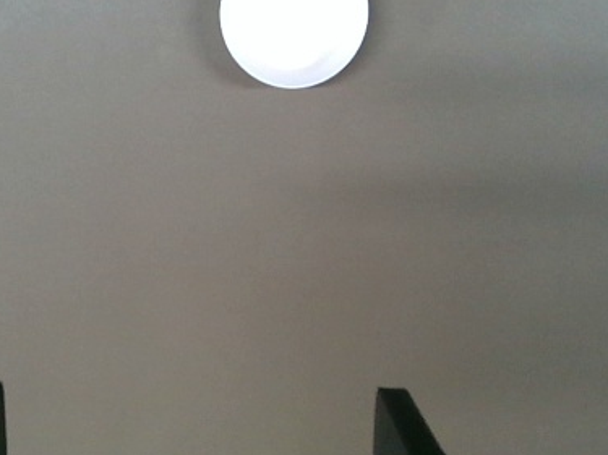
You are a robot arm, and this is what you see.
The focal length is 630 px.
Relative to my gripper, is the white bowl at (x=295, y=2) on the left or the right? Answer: right
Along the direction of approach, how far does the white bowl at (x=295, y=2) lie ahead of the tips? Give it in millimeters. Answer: 396
